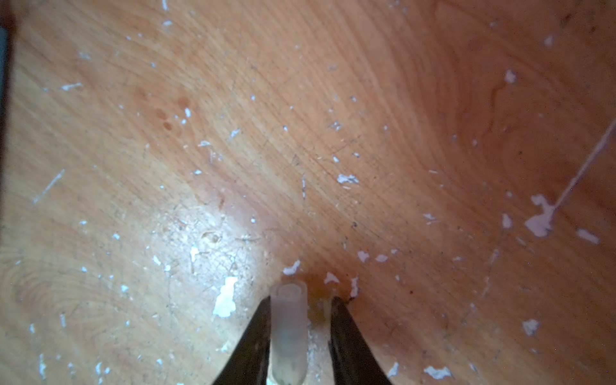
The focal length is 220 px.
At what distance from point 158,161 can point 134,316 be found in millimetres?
71

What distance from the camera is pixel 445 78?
0.09 meters

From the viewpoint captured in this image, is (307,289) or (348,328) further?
(307,289)

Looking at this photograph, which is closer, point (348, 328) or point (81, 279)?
point (348, 328)

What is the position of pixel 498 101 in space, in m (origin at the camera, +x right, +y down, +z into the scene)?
(0.081, -0.032, 0.088)

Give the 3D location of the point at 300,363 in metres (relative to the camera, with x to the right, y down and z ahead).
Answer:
(0.000, 0.069, 0.090)

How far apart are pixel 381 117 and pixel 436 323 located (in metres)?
0.09

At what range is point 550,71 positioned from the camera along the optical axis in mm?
86

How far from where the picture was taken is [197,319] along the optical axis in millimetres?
101

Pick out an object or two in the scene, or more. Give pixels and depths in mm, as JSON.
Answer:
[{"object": "translucent pen cap", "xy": [289, 320], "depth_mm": 87}]

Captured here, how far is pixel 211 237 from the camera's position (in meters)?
0.10

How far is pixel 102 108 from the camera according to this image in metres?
0.09

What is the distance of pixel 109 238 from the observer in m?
0.10

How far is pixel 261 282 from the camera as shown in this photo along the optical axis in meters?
0.10

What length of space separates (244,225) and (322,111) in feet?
0.19

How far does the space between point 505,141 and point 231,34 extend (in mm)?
121

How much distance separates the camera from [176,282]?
0.327 ft
